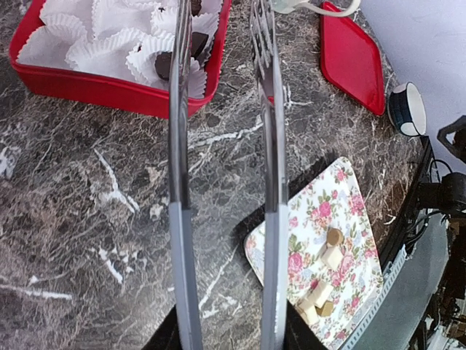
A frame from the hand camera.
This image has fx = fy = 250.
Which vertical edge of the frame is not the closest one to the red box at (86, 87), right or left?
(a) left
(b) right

b

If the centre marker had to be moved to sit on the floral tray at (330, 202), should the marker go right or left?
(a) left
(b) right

b

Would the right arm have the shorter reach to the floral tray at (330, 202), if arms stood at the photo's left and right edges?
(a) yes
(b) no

a

